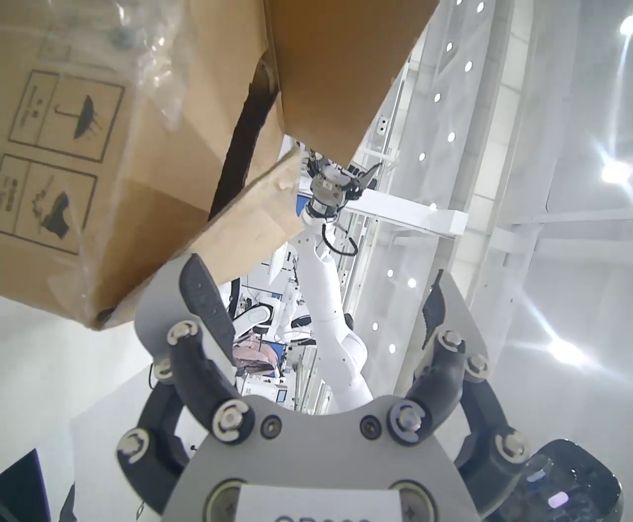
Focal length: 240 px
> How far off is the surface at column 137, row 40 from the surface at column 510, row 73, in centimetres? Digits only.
910
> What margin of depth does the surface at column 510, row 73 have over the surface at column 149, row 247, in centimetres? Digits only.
566
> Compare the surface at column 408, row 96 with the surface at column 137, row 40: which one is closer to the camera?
surface at column 137, row 40
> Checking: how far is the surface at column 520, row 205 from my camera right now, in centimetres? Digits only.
645
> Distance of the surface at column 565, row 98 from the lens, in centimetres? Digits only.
504
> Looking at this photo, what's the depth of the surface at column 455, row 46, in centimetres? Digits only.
613
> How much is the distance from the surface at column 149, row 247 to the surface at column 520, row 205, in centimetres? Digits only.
865
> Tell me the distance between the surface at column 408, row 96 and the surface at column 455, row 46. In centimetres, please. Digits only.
174
